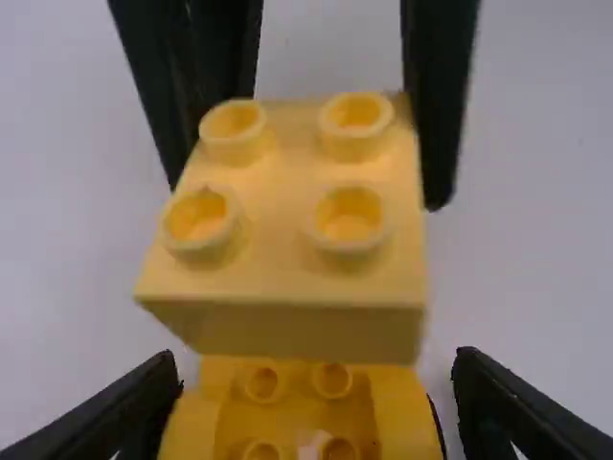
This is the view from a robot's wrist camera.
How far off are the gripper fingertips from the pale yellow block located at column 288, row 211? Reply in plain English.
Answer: Distance from the claw tips to the pale yellow block located at column 288, row 211 is estimated at 6.0 centimetres.
